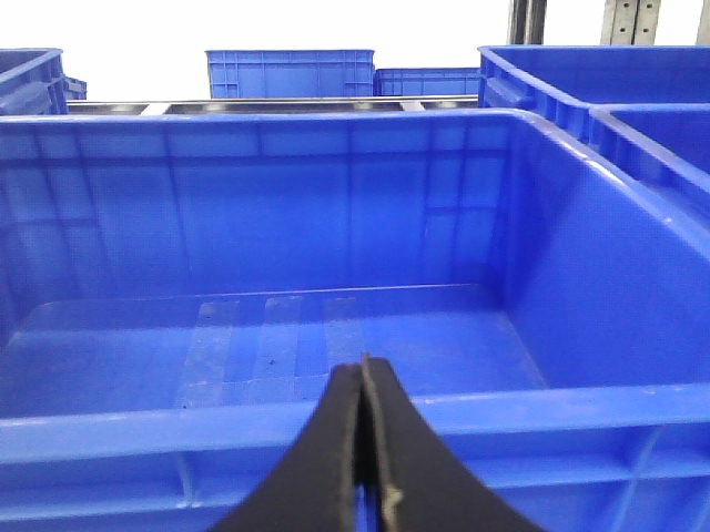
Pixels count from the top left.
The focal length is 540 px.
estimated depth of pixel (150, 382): 37 centimetres
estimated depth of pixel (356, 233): 44 centimetres
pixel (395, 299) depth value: 46 centimetres
